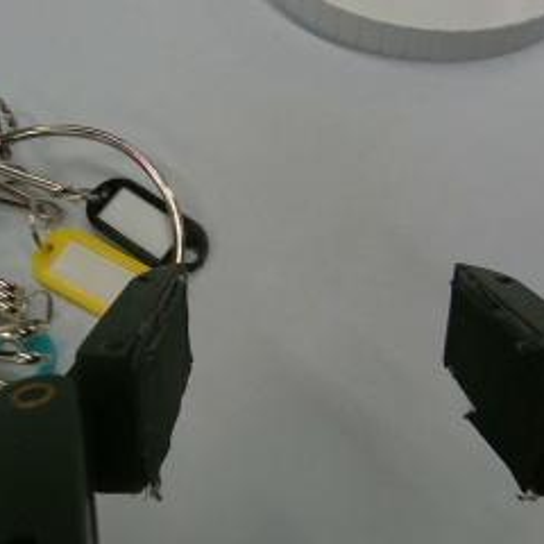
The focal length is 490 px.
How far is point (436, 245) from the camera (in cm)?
17.5
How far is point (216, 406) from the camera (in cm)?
15.1
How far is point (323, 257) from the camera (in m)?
0.172
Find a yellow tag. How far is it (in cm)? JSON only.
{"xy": [85, 268], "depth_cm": 16.5}
